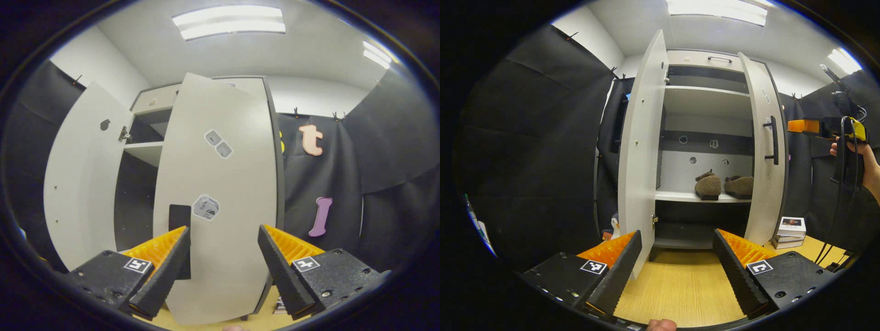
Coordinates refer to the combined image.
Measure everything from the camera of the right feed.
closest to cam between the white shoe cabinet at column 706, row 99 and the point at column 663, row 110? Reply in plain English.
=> Going with the white shoe cabinet at column 706, row 99.
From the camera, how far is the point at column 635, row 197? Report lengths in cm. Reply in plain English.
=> Roughly 26.7cm from the viewpoint.
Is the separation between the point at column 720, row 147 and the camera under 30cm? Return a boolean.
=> false
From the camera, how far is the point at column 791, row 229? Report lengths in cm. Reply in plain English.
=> Roughly 41.2cm from the viewpoint.
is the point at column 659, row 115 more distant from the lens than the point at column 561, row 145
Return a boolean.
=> false
